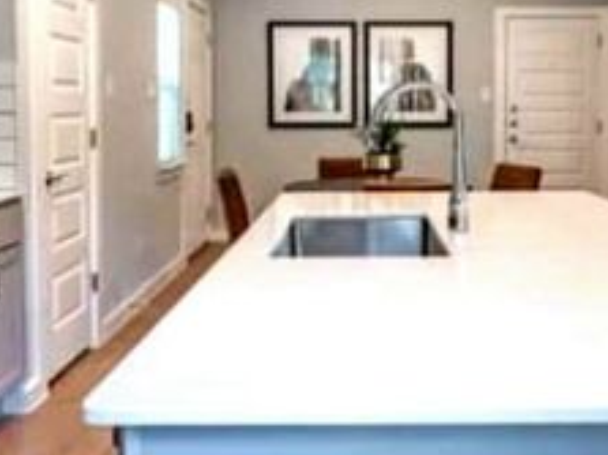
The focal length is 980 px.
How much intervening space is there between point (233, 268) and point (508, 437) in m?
0.87

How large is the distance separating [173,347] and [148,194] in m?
4.58

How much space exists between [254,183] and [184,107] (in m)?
1.50

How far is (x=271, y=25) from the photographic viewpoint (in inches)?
321

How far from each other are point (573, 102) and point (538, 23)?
743mm

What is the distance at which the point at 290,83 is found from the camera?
8.22 meters

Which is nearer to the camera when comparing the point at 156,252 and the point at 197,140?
the point at 156,252

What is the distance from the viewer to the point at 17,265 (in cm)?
358

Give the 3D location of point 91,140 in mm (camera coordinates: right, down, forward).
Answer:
(-965, -405, 4525)

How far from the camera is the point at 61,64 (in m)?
4.10

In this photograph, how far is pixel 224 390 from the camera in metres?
1.16

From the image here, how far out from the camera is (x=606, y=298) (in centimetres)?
166

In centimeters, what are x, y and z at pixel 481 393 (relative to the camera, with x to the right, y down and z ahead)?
(20, 19, 112)

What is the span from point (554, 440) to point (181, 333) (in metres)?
0.53

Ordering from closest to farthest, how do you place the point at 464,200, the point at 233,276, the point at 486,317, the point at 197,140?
1. the point at 486,317
2. the point at 233,276
3. the point at 464,200
4. the point at 197,140

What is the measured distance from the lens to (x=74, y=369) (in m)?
4.33

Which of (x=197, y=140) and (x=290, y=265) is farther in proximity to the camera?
(x=197, y=140)

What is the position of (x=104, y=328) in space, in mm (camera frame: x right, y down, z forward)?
(-940, 468, 4814)

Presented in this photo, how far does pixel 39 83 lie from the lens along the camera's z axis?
379cm

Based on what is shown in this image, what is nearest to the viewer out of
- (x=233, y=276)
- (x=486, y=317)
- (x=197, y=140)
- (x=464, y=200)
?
(x=486, y=317)

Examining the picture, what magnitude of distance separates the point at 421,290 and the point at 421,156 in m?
6.70

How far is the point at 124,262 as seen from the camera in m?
5.28

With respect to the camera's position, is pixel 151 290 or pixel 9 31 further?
pixel 151 290
